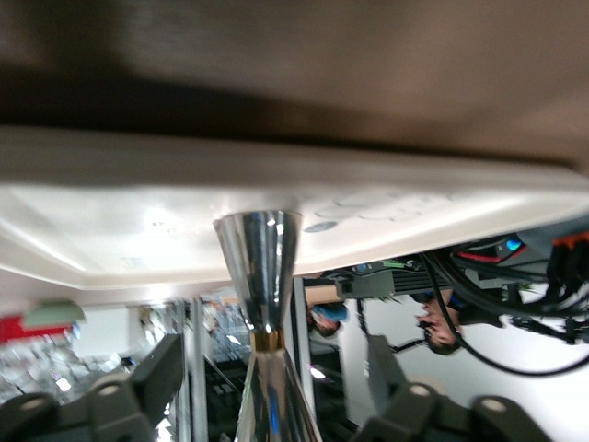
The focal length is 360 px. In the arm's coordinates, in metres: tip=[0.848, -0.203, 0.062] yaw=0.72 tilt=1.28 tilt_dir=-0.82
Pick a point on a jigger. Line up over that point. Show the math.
Jigger: pixel (262, 276)
Spot straight below the gripper: (262, 227)
Gap right in the picture ≈ 0.000 m
Gap up in the picture ≈ 0.028 m, after correcting for the viewing angle (in raw pixels, the point is below the landing spot)
Picture right, in the arm's axes = (cos(yaw), sin(yaw)) = (cos(0.72), sin(0.72)) = (0.752, 0.659)
Picture up, in the arm's axes = (-sin(yaw), cos(yaw)) = (-0.659, 0.752)
Move = gap right * picture right + gap up * picture up = 0.000 * (0.752, 0.659) + 0.028 * (-0.659, 0.752) = (-0.018, 0.021) m
Goal = tip + move = (0.848, -0.203) + (-0.018, 0.021) = (0.830, -0.182) m
Length of the move = sqrt((-0.018)^2 + 0.021^2) = 0.028 m
Lined up already (within 0.02 m)? 0.028 >= 0.02, so no
